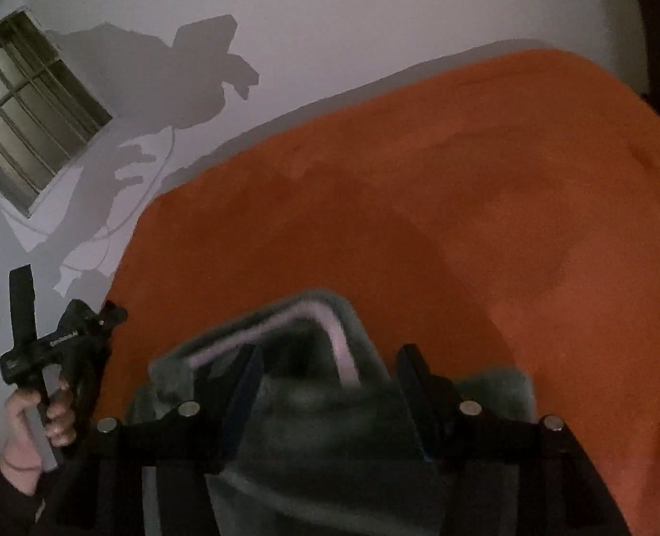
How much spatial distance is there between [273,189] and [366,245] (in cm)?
26.4

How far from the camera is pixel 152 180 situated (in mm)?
987

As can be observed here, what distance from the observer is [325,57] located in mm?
594

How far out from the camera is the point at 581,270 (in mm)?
194

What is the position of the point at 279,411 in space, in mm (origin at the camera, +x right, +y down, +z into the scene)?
(-41, 116, 218)

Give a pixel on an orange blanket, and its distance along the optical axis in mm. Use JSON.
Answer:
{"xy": [475, 217], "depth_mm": 286}

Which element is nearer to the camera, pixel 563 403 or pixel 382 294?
pixel 563 403

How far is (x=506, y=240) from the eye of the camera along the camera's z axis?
25.3 centimetres

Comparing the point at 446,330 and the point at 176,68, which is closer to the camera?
the point at 446,330

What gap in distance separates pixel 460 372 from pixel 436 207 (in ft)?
0.621

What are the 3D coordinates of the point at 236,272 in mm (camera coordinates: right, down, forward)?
(-140, 6, 430)

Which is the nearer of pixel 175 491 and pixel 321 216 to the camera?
pixel 175 491

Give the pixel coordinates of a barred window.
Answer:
(21, 111)

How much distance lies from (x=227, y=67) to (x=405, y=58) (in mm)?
473

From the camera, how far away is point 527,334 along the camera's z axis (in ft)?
0.644

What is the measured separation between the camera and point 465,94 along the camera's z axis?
0.424 meters

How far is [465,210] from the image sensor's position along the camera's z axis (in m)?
0.297

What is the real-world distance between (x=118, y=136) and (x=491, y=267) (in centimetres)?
127.9

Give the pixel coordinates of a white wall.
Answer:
(330, 4)

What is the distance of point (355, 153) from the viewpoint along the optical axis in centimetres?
46.6
